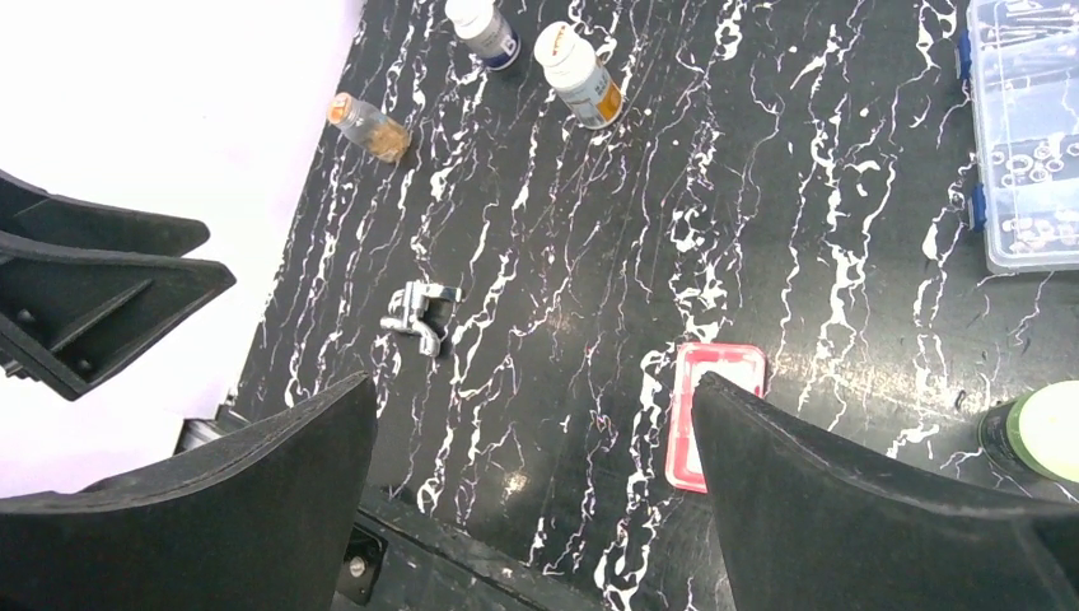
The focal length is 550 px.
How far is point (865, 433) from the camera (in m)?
0.394
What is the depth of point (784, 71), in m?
0.486
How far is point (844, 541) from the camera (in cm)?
7.5
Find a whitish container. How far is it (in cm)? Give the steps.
Location: (578, 77)
Edge pixels: (556, 92), (599, 60)
Size in pixels = sqrt((599 - 556)^2 + (92 - 60)^2) = 54 px
Real size ≈ 4.7 cm
Depth = focal length * real size / size in pixels = 550 * 4.7 / 54 = 47.9 cm
